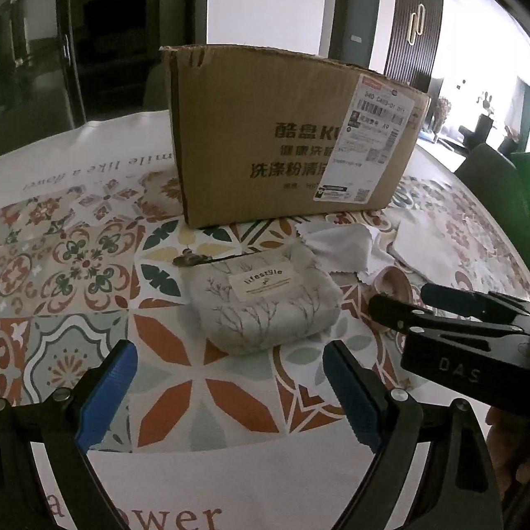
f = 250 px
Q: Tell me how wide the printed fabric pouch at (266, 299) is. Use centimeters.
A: That'd be about 9.0 cm.
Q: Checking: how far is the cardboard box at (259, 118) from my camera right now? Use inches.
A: Roughly 5.8 in.
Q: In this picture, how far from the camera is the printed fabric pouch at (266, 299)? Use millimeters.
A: Estimated at 156 mm.
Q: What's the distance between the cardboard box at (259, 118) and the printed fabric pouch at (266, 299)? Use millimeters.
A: I get 121 mm.
